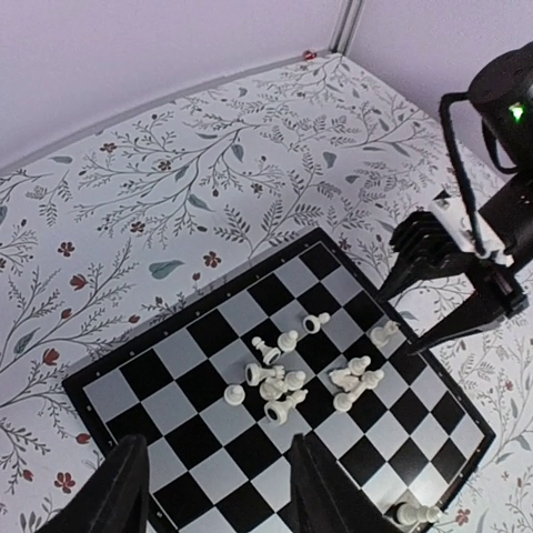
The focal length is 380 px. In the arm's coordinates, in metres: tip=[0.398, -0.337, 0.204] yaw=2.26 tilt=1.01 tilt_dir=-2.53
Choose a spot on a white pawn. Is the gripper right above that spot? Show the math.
White pawn: at (381, 335)
Where the gripper would land: (191, 466)
Gap right in the picture ≈ 0.164 m
Gap up in the picture ≈ 0.105 m
Picture right, in the arm's axes = (cos(yaw), sin(yaw)) = (cos(2.26), sin(2.26)) = (-0.636, 0.772)
Picture up, in the arm's axes = (-sin(yaw), cos(yaw)) = (-0.772, -0.636)
Move = gap right × picture right + gap up × picture up = 0.164 × (-0.636, 0.772) + 0.105 × (-0.772, -0.636) = (-0.185, 0.060) m
Target = tip + move = (0.398, -0.337) + (-0.185, 0.060) = (0.213, -0.277) m
Length of the move = √((-0.185)² + 0.060²) = 0.194 m
Lined up (within 0.02 m)? 0.194 ≥ 0.02, so no
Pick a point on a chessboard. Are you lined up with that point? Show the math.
Chessboard: at (413, 438)
Where the gripper would land: (191, 466)
Gap right in the picture ≈ 0.186 m
Gap up in the picture ≈ 0.011 m
Picture right, in the arm's axes = (cos(yaw), sin(yaw)) = (cos(2.26), sin(2.26)) = (-0.636, 0.772)
Picture up, in the arm's axes = (-sin(yaw), cos(yaw)) = (-0.772, -0.636)
Move = gap right × picture right + gap up × picture up = 0.186 × (-0.636, 0.772) + 0.011 × (-0.772, -0.636) = (-0.127, 0.137) m
Target = tip + move = (0.398, -0.337) + (-0.127, 0.137) = (0.271, -0.200) m
Length of the move = √((-0.127)² + 0.137²) = 0.187 m
Lined up (within 0.02 m)? 0.187 ≥ 0.02, so no
